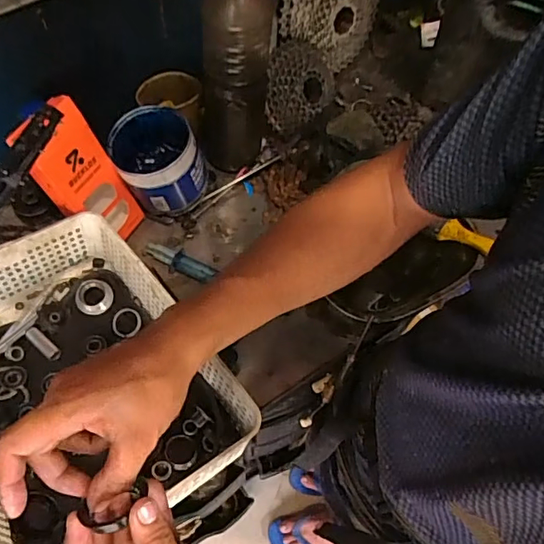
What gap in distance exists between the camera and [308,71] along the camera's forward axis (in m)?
0.693

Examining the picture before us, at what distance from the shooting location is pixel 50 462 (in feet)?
1.048

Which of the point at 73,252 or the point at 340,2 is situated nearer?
the point at 73,252

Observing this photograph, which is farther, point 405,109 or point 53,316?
point 405,109

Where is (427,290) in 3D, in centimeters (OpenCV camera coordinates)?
(18.7, 2.4, 61.5)

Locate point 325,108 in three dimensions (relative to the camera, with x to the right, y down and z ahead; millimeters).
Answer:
(72, -225, 716)

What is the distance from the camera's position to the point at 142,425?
0.319 metres

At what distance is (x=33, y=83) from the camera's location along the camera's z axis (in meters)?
0.563

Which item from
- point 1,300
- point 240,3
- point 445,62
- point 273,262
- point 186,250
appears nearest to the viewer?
point 273,262

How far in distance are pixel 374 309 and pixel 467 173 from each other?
0.949 ft

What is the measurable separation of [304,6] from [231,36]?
8.50 inches

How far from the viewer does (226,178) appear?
0.690 metres

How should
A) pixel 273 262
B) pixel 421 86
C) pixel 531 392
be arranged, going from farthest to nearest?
pixel 421 86
pixel 273 262
pixel 531 392

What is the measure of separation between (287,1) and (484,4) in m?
0.238

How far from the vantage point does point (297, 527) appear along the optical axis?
1218 mm

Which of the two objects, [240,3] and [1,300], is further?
[1,300]

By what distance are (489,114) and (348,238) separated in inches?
5.34

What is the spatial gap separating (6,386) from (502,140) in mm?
508

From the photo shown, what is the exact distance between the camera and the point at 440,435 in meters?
0.337

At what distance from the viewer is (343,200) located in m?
0.408

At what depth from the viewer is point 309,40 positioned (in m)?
0.712

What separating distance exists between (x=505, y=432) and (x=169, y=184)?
0.445m

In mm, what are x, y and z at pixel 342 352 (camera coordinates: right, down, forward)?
(83, 96, 588)
